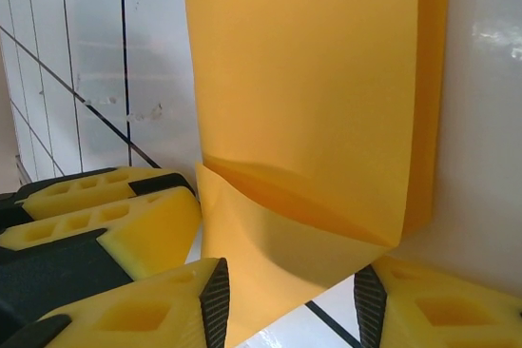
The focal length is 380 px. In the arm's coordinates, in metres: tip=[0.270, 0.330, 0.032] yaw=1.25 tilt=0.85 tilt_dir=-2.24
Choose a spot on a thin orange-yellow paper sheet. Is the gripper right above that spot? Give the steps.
Thin orange-yellow paper sheet: pixel (317, 2)
Going straight down, the gripper lands at: (321, 260)
Offset right in the image: about -0.003 m
Offset up in the image: about 0.066 m
Image right, in the arm's axes = (cos(yaw), sin(yaw)) = (cos(1.25), sin(1.25)) = (0.315, 0.949)
Image up, in the arm's axes = (-sin(yaw), cos(yaw)) = (-0.949, 0.315)
Move = offset right * image right + offset up * image up = -0.003 * (0.315, 0.949) + 0.066 * (-0.949, 0.315) = (-0.064, 0.018) m
Target = tip + move = (0.270, 0.330) + (-0.064, 0.018) = (0.206, 0.348) m
Distance to move = sqrt((-0.064)^2 + 0.018^2) = 0.066 m
Lined up (within 0.02 m)? 0.066 >= 0.02, so no
